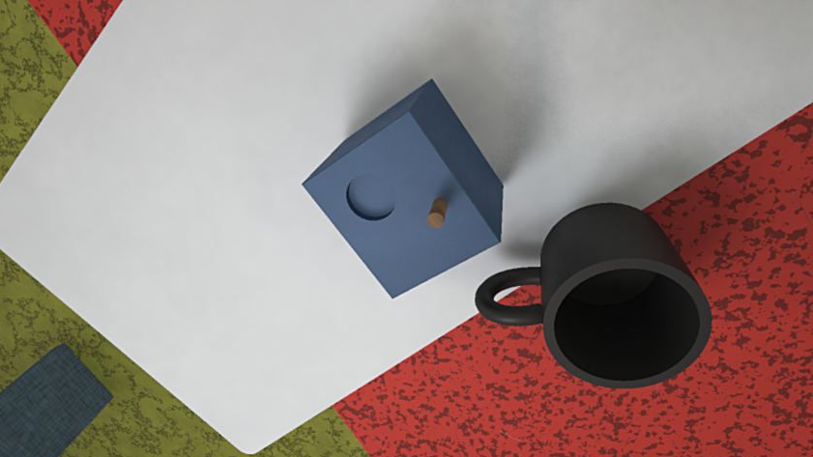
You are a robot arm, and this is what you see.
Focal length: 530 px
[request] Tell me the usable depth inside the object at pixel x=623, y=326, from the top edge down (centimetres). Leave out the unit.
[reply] 6
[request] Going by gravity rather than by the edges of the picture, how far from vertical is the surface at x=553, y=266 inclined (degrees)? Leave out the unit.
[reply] 1
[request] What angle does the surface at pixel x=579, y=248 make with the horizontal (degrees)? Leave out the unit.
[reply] 89
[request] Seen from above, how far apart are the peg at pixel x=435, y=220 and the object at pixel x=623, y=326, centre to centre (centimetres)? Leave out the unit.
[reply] 10
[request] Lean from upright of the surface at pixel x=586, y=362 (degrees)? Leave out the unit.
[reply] 1
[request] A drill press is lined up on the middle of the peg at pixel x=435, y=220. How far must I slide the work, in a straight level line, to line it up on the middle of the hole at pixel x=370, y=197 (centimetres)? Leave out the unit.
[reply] 3
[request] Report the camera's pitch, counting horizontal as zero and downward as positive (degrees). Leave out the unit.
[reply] 62
